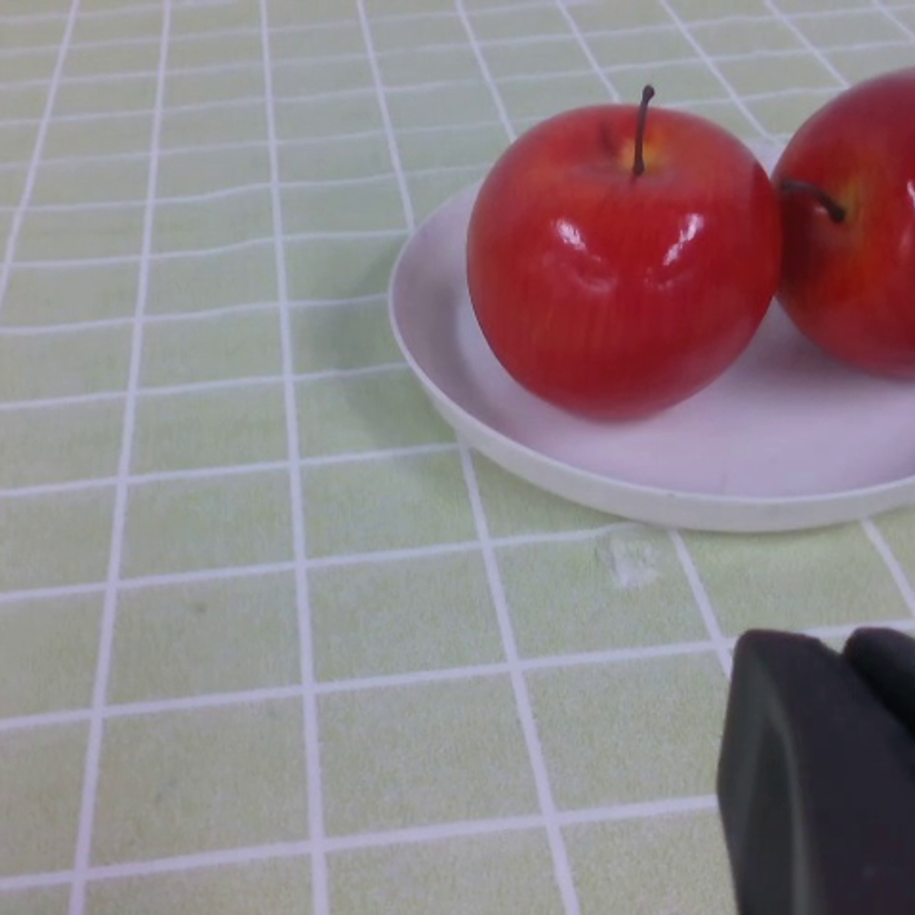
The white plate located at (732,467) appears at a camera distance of 0.306 meters.
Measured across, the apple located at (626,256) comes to 0.080 meters.
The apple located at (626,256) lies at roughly 0.276 meters from the camera.
